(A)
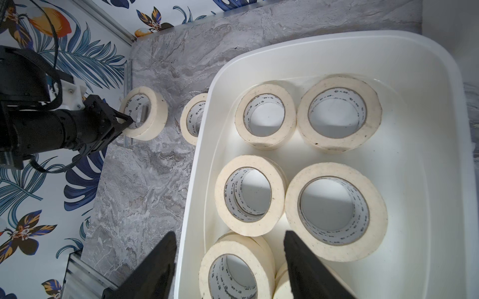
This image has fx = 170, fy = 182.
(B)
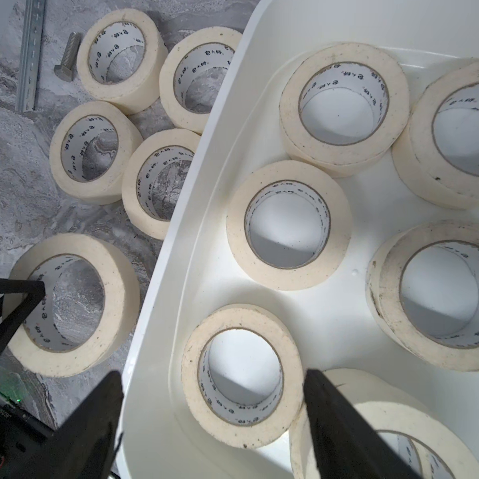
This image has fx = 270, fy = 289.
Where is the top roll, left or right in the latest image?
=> left
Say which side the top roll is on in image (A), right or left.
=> right
